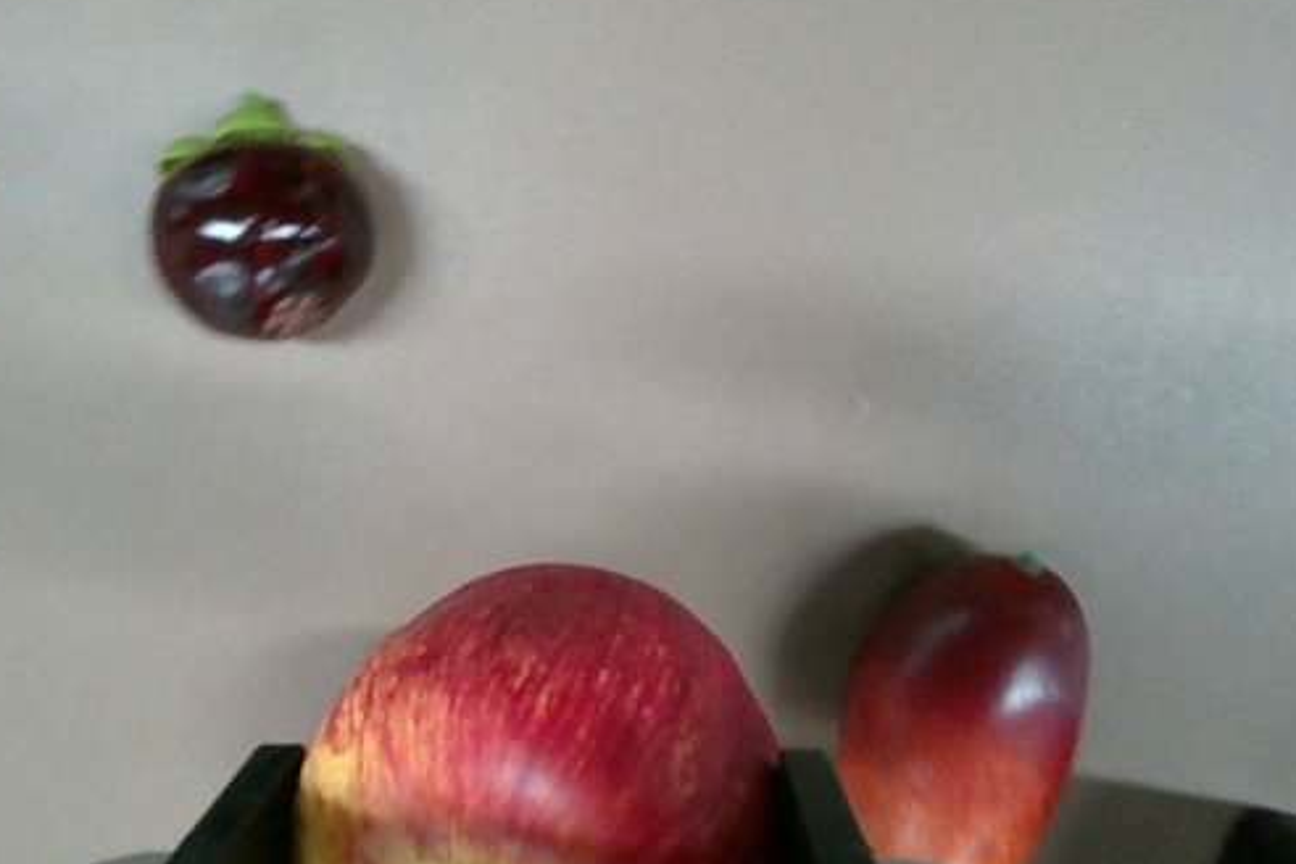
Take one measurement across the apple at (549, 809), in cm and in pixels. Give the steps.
Real size ≈ 6.2 cm
Opposite edges: (298, 809), (773, 809)
Apparent size = 773 - 298 = 475 px
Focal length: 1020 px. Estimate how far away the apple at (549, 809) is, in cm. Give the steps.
Depth = focal length × real size / apparent size = 1020 × 6.2 / 475 = 13.3 cm
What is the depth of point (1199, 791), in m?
0.34
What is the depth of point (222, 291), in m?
0.27
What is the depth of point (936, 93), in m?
0.31
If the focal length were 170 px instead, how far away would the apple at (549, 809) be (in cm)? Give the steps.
Depth = focal length × real size / apparent size = 170 × 6.2 / 475 = 2.2 cm
